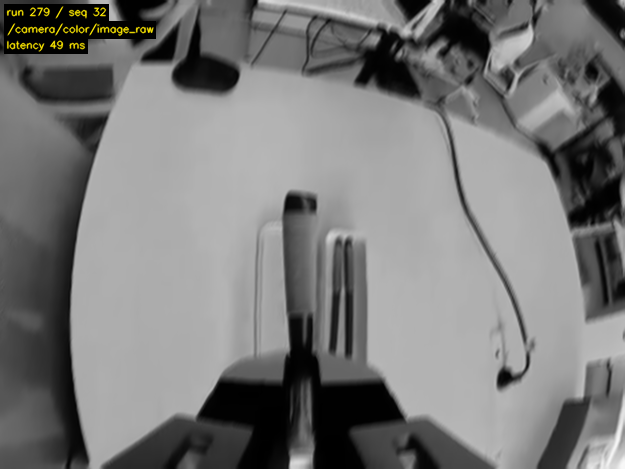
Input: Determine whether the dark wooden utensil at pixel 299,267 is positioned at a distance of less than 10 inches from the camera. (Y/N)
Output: Y
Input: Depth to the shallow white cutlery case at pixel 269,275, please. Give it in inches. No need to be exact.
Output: 12 inches
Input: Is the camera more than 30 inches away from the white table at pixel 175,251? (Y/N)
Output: N
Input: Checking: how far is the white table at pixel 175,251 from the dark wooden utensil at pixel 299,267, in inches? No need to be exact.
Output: 8 inches
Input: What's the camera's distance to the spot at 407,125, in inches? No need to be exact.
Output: 18 inches
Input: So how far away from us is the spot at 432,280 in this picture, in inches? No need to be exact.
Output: 15 inches
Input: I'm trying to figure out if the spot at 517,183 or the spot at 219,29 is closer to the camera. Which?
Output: The spot at 517,183
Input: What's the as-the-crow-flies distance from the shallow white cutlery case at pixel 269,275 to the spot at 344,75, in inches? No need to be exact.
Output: 66 inches
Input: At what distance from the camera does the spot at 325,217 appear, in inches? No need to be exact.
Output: 13 inches
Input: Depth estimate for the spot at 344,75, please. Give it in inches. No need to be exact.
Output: 62 inches
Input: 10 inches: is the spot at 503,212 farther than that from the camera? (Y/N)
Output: Y
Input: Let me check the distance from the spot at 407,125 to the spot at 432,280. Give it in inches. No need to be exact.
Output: 11 inches
